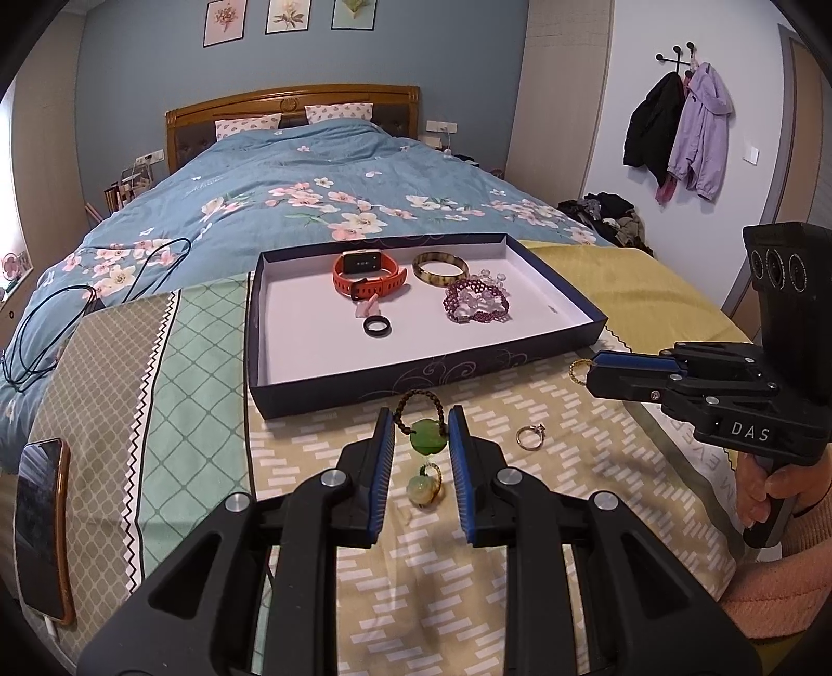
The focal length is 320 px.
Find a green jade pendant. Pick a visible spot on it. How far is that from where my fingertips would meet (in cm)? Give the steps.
Where the fingertips would meet: pixel (419, 418), depth ≈ 13.1 cm
Green jade pendant: pixel (426, 437), depth ≈ 12.9 cm
Forward = object depth - fingertip depth = 12.9 - 13.1 = -0.2 cm
Right of the fingertips ≈ 0.3 cm
Down from the fingertips ≈ 0.8 cm
Straight-line distance = sqrt(forward^2 + right^2 + down^2) = sqrt((-0.2)^2 + 0.3^2 + 0.8^2) = 0.9 cm
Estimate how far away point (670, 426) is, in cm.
20.7
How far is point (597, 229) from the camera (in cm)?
145.9
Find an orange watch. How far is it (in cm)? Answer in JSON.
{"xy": [362, 261], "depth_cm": 32.5}
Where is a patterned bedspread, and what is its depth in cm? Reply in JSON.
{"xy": [148, 400], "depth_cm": 17.6}
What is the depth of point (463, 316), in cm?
28.6
